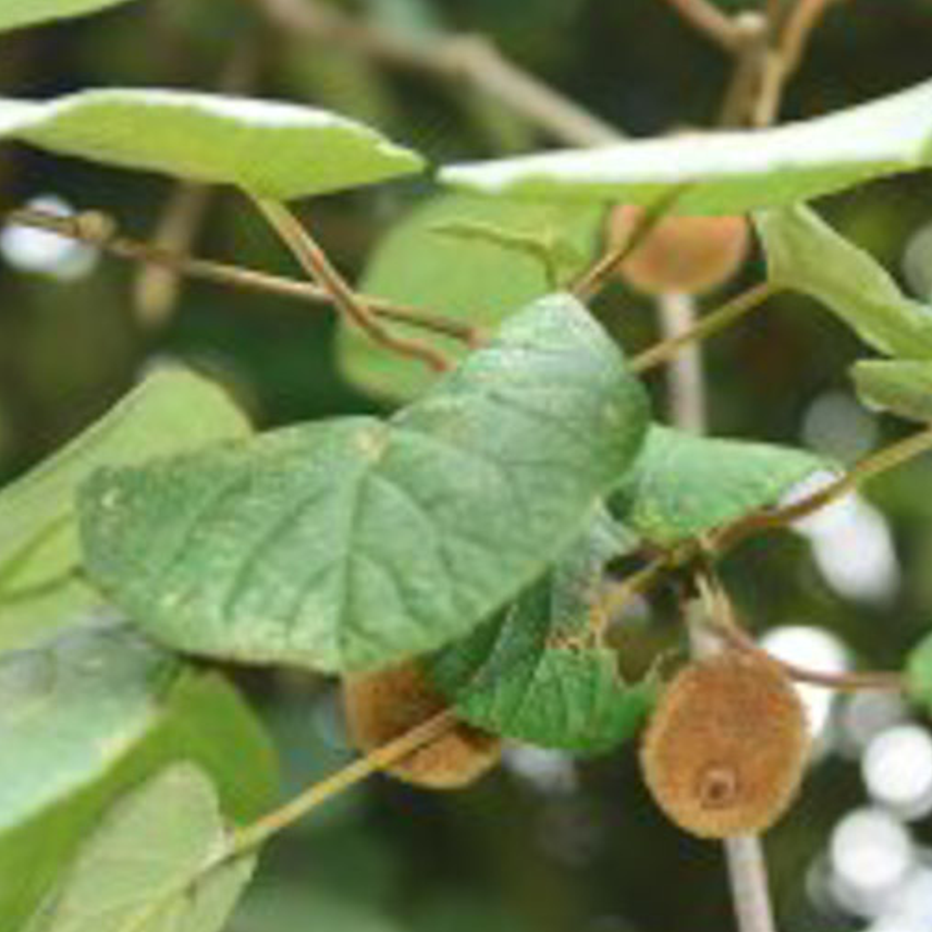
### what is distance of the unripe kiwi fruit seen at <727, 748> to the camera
122.0 cm.

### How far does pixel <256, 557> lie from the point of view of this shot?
114.8 cm.

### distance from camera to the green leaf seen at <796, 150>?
110.2 cm.

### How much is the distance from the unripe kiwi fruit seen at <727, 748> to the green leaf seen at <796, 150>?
16.5 cm.

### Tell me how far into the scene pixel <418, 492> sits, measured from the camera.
114.1 cm.

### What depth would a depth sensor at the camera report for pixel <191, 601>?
114.5 cm.

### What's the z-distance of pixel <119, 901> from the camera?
122.7 cm.

